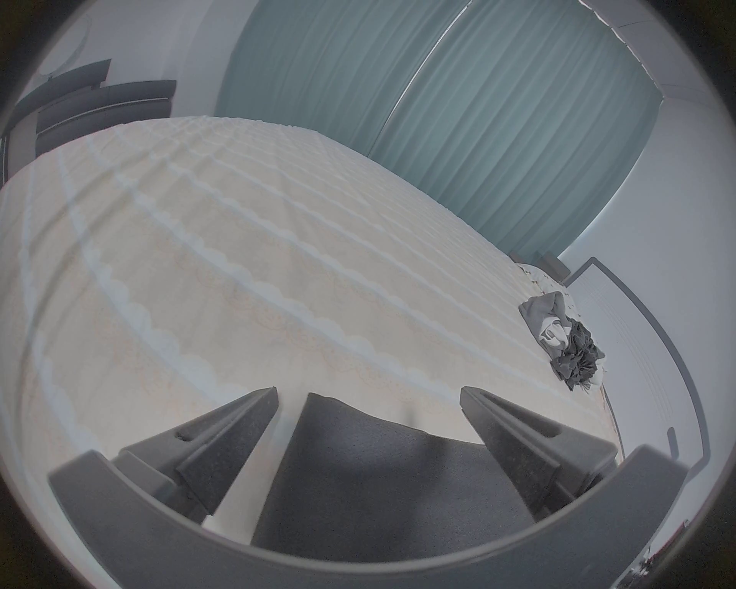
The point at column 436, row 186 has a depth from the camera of 128 centimetres.
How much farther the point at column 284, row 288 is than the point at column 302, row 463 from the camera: 8 centimetres.
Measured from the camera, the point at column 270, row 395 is 9 centimetres away.
